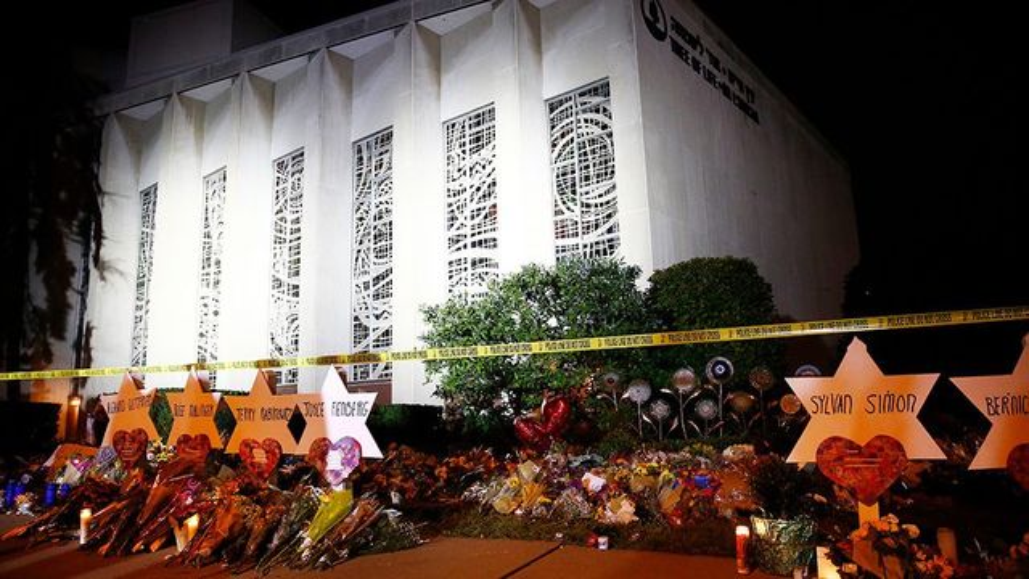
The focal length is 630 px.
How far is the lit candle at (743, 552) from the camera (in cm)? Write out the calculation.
Edge pixels: (742, 524), (742, 574)
Actual size: about 32.4 cm
Size in the image = 574 - 524 = 50 px
Distance from the camera = focal length * actual size / size in the image = 630 * 32.4 / 50 = 408.2 cm
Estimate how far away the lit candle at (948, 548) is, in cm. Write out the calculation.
Edge pixels: (948, 528), (953, 564)
Actual size: about 20.3 cm
Size in the image = sqrt((953 - 948)^2 + (564 - 528)^2) = 36 px
Distance from the camera = focal length * actual size / size in the image = 630 * 20.3 / 36 = 355.2 cm
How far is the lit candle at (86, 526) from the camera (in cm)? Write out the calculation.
Edge pixels: (87, 507), (82, 546)
Actual size: about 35.3 cm
Size in the image = sqrt((87 - 82)^2 + (546 - 507)^2) = 39 px
Distance from the camera = focal length * actual size / size in the image = 630 * 35.3 / 39 = 570.2 cm
